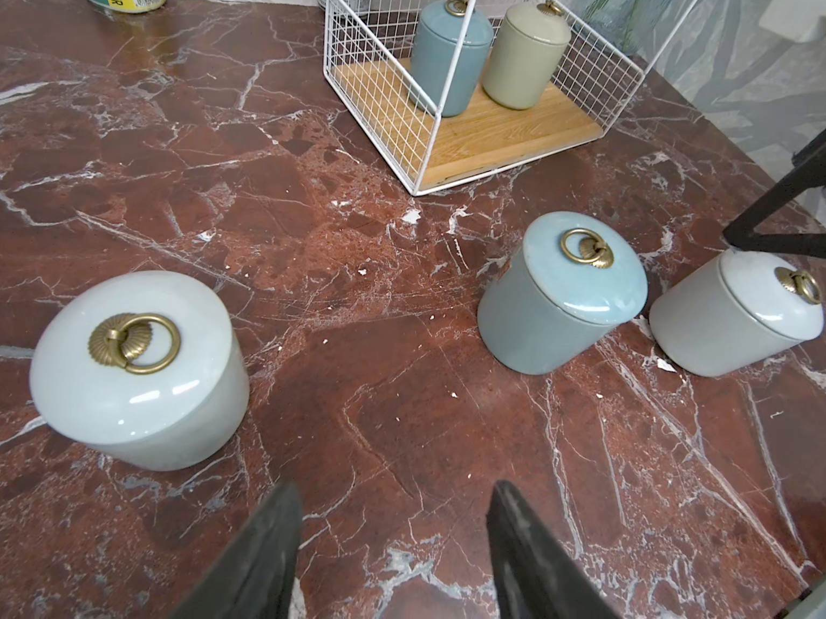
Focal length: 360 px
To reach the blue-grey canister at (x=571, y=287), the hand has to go right.
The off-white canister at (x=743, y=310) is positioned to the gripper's right.
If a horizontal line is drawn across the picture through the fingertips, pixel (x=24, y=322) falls above it.
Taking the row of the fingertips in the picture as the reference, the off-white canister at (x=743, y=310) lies above it.
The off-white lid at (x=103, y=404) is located 11.8 cm from the end effector's fingertips.
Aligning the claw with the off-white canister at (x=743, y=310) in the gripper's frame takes 24.3 cm to the right and 3.5 cm down.
